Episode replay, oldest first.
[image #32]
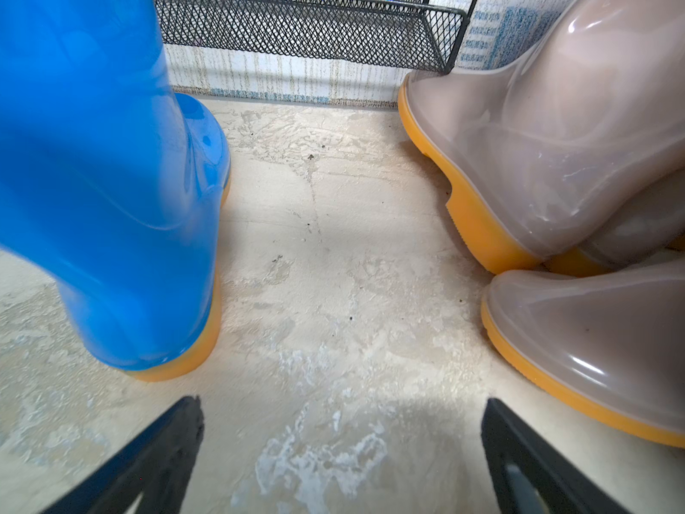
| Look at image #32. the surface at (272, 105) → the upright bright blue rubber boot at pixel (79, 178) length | 0.309 m |
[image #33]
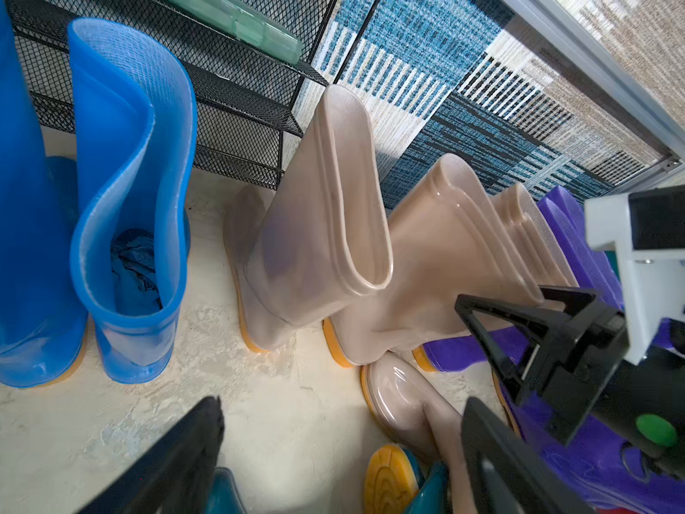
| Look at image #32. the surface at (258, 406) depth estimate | 0.159 m |
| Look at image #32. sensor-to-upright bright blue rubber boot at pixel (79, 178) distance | 0.076 m |
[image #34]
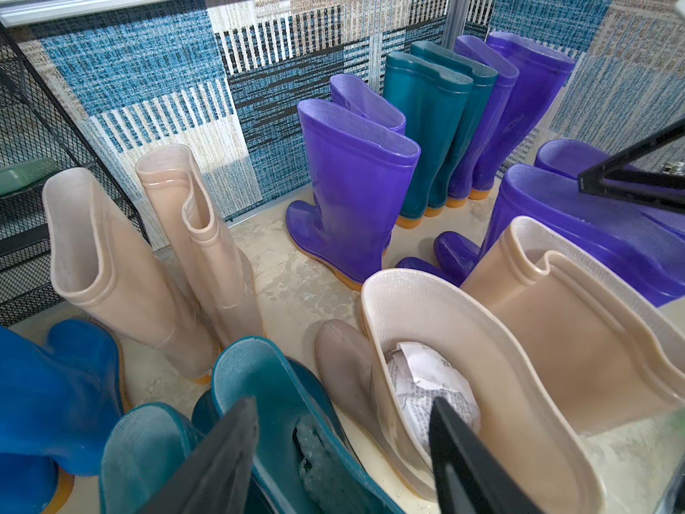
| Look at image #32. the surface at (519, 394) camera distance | 0.175 m |
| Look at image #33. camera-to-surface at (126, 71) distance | 0.150 m |
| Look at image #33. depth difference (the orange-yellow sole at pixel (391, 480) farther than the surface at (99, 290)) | 0.208 m |
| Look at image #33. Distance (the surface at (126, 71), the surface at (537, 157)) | 0.696 m |
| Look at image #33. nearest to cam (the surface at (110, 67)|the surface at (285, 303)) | the surface at (110, 67) |
